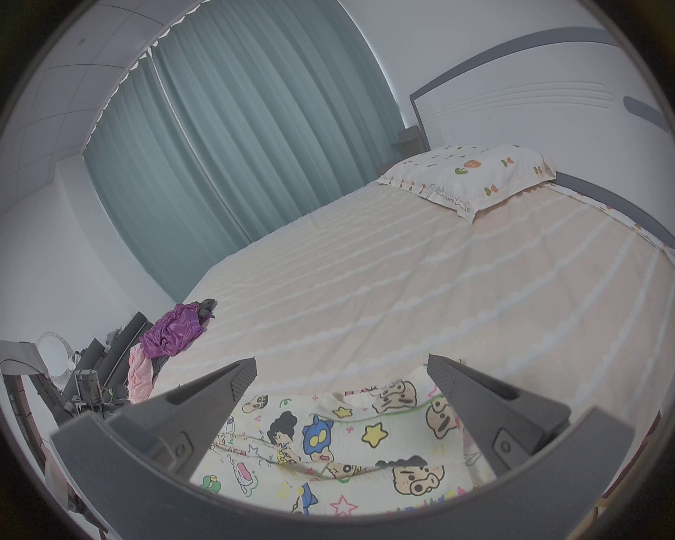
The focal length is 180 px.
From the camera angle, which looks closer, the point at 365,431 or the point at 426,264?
the point at 365,431

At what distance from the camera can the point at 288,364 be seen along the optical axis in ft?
0.945

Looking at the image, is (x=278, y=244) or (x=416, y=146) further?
(x=416, y=146)

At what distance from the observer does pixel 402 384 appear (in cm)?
17.3

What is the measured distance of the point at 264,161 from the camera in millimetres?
1263

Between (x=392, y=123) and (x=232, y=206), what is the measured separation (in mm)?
1532

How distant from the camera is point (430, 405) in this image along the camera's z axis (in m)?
0.134

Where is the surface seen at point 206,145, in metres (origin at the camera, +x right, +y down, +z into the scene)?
(-1.090, -1.037, 1.123)

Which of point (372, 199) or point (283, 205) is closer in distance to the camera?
point (372, 199)

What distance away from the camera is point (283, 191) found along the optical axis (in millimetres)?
1403

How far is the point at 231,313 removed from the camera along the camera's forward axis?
54.4cm

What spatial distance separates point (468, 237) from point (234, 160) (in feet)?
5.431

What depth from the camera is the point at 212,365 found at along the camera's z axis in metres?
0.365

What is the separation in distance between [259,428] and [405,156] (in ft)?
5.621

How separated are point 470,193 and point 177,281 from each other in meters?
2.737

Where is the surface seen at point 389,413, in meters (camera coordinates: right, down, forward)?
(0.050, 0.138, 0.144)

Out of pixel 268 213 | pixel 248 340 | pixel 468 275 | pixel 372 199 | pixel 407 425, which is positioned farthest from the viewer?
pixel 268 213

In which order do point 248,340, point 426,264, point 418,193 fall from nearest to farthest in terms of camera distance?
point 426,264, point 248,340, point 418,193

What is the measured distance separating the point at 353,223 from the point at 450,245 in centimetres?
39.8

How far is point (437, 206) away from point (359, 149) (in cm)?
114.4

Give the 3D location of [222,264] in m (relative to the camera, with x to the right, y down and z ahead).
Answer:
(-0.899, -0.049, 1.284)

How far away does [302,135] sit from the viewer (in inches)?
46.71

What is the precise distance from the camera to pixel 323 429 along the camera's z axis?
0.147 m
